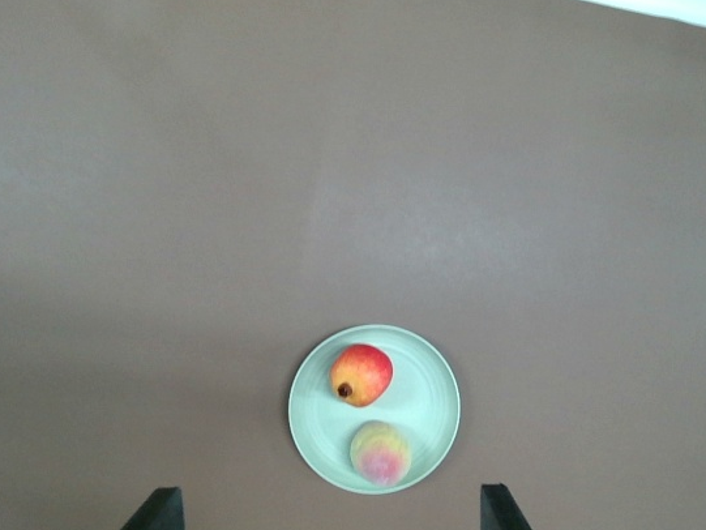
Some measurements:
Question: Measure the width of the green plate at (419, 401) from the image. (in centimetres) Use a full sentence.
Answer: Edge to edge, the green plate at (419, 401) spans 23 cm.

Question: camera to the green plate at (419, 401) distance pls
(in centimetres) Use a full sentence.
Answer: The green plate at (419, 401) has a depth from the camera of 68 cm.

